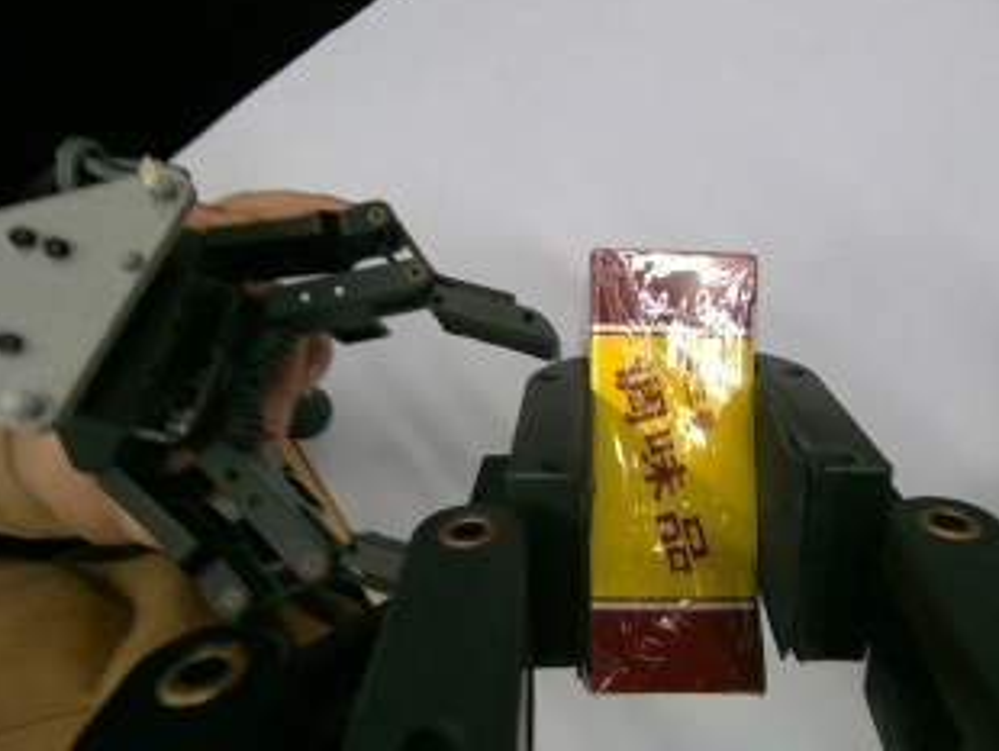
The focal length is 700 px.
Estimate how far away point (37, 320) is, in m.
0.149
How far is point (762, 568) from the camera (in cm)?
9.1
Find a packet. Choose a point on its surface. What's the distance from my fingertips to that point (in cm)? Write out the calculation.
Where the fingertips would meet: pixel (660, 405), depth ≈ 11.2 cm
Packet: pixel (675, 636), depth ≈ 9.2 cm
Forward = object depth - fingertip depth = 9.2 - 11.2 = -2.0 cm
Right of the fingertips ≈ 0.0 cm
Down from the fingertips ≈ 2.9 cm
Straight-line distance = sqrt(forward^2 + right^2 + down^2) = sqrt((-2.0)^2 + 0.0^2 + 2.9^2) = 3.5 cm
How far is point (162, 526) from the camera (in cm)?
18.5
